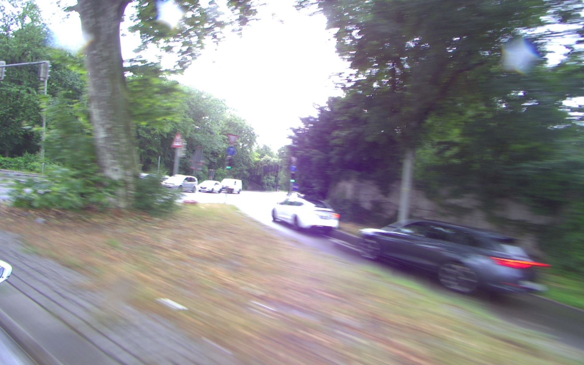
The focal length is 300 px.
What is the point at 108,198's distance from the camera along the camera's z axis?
28.6 feet

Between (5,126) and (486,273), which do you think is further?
(5,126)

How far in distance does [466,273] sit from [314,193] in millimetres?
21683

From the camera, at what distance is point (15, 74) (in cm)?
3089

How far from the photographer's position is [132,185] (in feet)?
30.0

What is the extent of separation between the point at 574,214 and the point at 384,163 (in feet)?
31.2

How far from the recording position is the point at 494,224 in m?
13.2

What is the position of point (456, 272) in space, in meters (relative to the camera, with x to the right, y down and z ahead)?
(3.57, 1.73, 6.58)

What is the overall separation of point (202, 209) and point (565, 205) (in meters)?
13.6

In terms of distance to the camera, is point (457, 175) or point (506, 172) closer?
point (506, 172)

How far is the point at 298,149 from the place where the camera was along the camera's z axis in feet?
68.1

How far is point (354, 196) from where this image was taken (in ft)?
57.1

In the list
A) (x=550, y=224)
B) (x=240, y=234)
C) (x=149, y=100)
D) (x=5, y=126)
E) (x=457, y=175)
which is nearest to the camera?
(x=240, y=234)

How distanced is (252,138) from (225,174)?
12022mm

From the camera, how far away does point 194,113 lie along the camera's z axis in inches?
2161

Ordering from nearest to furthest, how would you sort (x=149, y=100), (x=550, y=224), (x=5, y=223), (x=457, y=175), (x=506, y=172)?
1. (x=5, y=223)
2. (x=149, y=100)
3. (x=550, y=224)
4. (x=506, y=172)
5. (x=457, y=175)

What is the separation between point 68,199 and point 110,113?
320 cm

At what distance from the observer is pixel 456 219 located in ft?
45.9

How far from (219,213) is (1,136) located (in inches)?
1356

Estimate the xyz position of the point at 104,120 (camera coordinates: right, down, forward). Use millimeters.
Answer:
(-5481, -1969, 8718)

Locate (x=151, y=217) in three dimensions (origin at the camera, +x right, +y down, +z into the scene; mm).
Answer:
(-4253, 778, 8979)

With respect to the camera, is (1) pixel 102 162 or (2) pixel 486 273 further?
(1) pixel 102 162

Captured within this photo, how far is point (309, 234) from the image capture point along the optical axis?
12.5m
